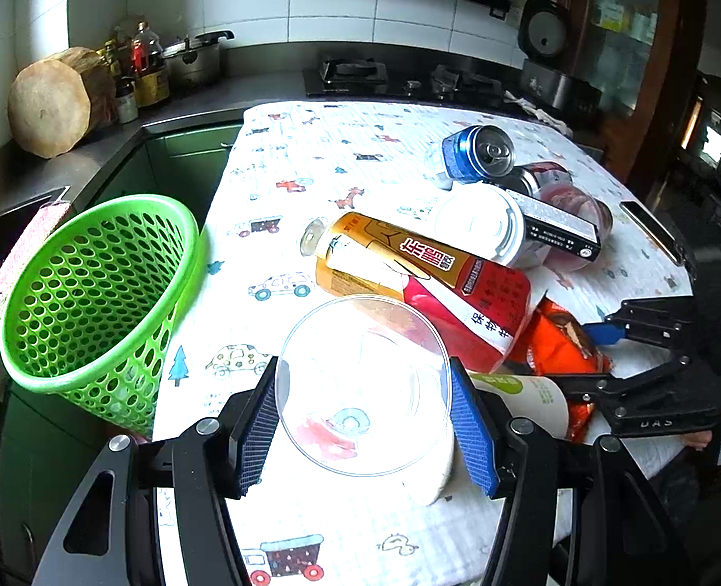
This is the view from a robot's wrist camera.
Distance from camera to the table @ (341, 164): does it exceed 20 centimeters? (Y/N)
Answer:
Y
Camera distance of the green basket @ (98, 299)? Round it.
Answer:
approximately 35 centimeters
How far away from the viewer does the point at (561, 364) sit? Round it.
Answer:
approximately 18 centimeters
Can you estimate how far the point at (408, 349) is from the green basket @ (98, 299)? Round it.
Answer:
approximately 46 centimeters
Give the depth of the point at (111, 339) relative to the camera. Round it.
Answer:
approximately 39 centimeters
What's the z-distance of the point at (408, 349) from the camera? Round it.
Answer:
approximately 12 centimeters
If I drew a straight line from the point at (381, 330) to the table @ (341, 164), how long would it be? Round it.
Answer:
approximately 34 centimeters
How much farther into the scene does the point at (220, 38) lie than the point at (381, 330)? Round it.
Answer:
approximately 70 centimeters
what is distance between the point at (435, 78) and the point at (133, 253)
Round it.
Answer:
approximately 114 centimeters
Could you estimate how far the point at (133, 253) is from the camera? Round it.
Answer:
approximately 36 centimeters
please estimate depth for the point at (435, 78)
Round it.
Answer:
approximately 98 centimeters
